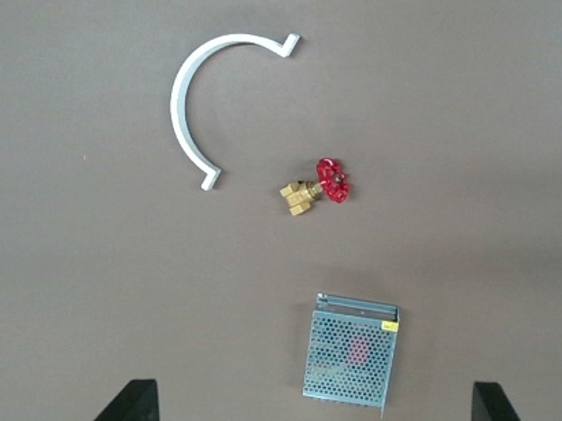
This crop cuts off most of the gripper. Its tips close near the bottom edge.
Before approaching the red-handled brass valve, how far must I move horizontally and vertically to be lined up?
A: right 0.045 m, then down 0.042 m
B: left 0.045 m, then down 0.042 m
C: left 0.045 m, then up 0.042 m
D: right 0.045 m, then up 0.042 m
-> C: left 0.045 m, then up 0.042 m
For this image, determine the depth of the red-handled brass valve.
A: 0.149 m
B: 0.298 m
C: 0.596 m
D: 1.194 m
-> C: 0.596 m
